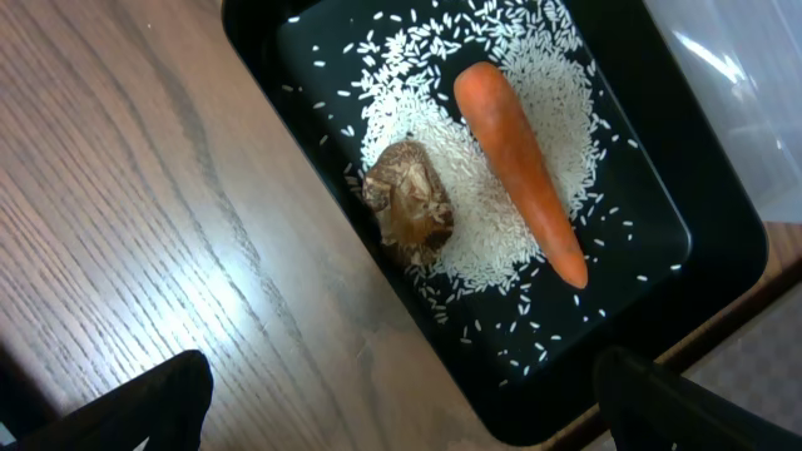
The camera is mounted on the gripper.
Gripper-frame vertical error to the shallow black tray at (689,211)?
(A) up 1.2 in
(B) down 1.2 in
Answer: B
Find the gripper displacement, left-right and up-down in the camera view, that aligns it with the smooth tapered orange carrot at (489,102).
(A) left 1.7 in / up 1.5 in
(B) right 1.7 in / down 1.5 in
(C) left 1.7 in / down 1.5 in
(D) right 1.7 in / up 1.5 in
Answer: D
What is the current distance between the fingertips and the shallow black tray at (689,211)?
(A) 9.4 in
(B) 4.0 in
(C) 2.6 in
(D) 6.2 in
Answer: A
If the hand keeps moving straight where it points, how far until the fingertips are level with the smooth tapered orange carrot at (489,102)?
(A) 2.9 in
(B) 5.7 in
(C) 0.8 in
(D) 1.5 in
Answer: B
